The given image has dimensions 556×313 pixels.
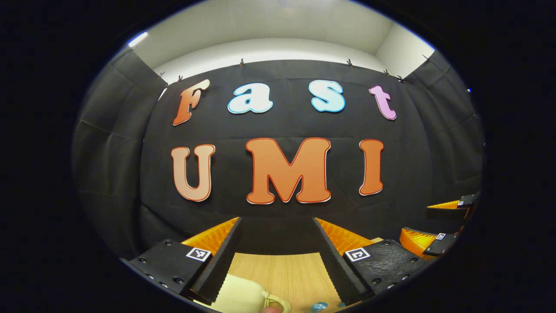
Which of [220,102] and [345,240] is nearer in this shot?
[345,240]

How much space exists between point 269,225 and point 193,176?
1.569ft

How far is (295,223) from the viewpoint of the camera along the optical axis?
60.9 centimetres

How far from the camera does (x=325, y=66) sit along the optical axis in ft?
2.126

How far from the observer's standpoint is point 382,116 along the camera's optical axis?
24.68 inches

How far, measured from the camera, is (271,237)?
60.8cm

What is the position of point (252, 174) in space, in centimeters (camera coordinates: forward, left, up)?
(61.9, 11.5, -7.5)

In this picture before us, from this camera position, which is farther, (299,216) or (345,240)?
(299,216)

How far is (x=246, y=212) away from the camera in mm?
608

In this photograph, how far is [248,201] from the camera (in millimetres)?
608

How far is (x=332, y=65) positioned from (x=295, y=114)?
50.9 cm

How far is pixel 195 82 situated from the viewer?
27.12 inches

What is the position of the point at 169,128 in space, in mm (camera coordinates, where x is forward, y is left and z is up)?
(658, 675, 217)

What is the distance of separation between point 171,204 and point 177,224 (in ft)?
0.478

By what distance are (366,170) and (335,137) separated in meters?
0.249

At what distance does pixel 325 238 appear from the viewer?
0.097 m

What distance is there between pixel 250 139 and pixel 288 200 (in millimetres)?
362

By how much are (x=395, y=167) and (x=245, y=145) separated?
2.828 feet

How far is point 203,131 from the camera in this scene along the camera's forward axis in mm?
630

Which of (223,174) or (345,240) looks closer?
(345,240)

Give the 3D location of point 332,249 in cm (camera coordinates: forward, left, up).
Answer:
(7.7, -4.1, -7.6)
